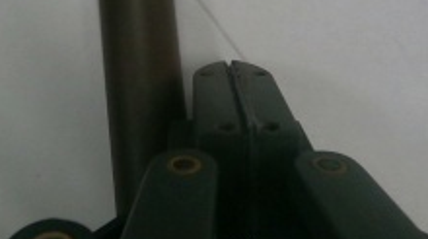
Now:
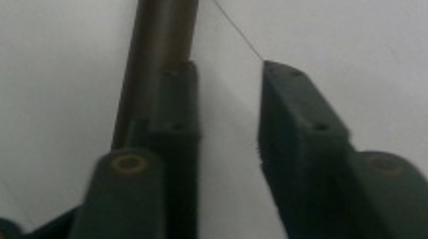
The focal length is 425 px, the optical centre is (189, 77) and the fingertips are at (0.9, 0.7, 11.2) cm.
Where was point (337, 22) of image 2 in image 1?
[334, 7]
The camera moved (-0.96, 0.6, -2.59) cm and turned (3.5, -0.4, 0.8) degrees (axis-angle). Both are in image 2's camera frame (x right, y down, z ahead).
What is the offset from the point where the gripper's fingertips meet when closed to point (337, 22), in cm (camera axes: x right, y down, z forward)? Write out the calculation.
Match in image 1: (334, 7)
Lens distortion: small
Without the rotation = (334, 7) rotated by (-3.5, 0.4, -0.8) degrees = (335, 31)
Disparity in y = 31 - 22 = 9 px, too small to triangulate
Depth: about 14.0 cm
Right of the camera = (x - centre x) * depth / focal length = (337 - 189) * 14.0 / 425 = 4.9 cm
Down from the camera = (y - centre y) * depth / focal length = (22 - 77) * 14.0 / 425 = -1.8 cm
From the fingertips = (right, down, depth) - fingertips = (4.9, -1.8, 14.0) - (0.9, 0.7, 11.2) = (4.0, -2.5, 2.8) cm
Between the fingers? no
